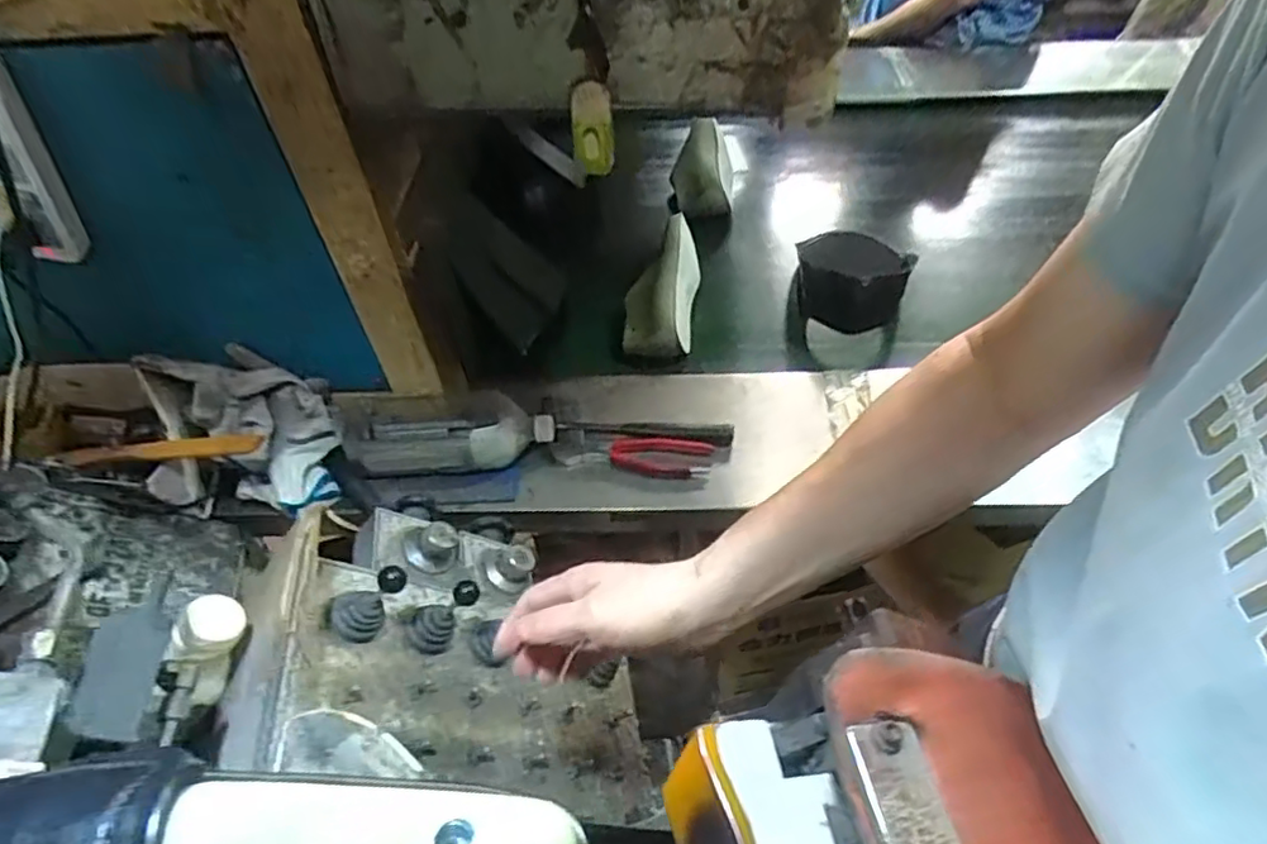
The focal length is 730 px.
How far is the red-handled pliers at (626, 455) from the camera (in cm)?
83.6
